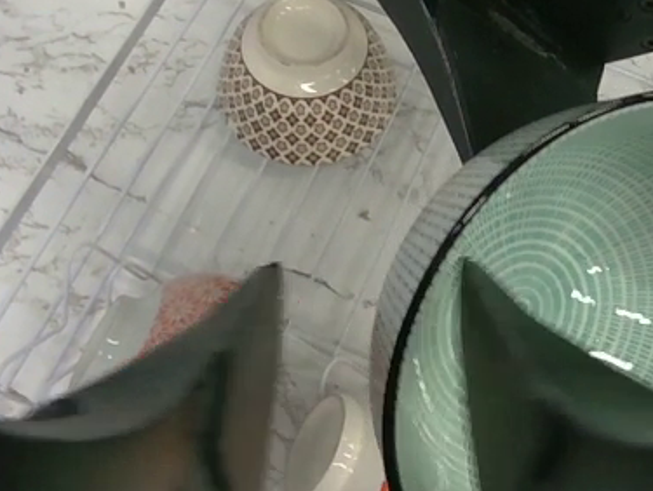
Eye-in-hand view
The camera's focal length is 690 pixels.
Query: At what distance from the camera does the spot at (483, 450) appear?
Result: roughly 12.1cm
Query: At what distance from the camera does the spot at (629, 263) appear?
Result: roughly 16.4cm
Query: At what distance from the camera does the spot at (107, 488) appear?
Result: roughly 5.8cm
